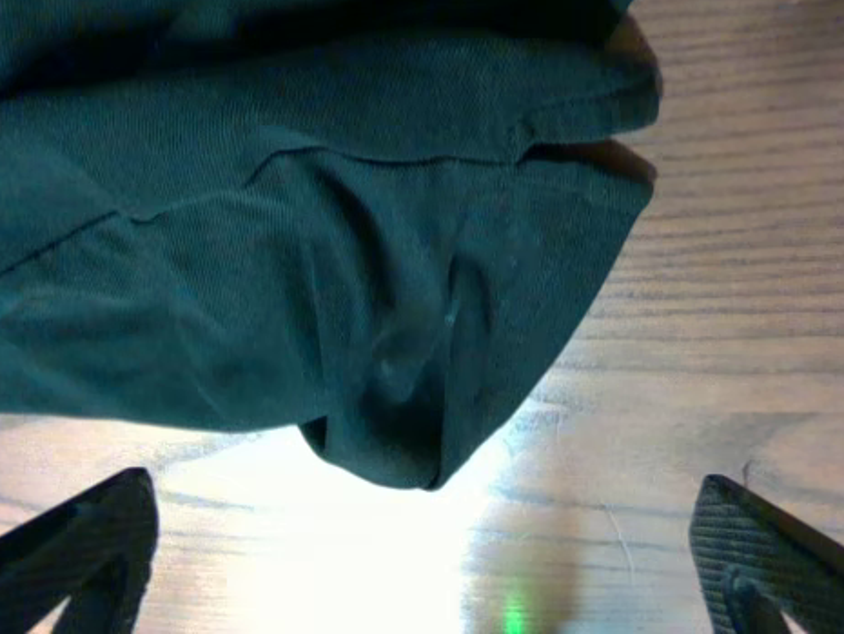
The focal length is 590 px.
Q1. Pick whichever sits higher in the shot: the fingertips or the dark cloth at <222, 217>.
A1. the dark cloth at <222, 217>

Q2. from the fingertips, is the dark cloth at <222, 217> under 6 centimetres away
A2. no

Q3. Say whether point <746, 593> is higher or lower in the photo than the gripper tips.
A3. lower

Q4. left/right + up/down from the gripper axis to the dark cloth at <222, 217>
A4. left: 5.5 centimetres; up: 2.6 centimetres

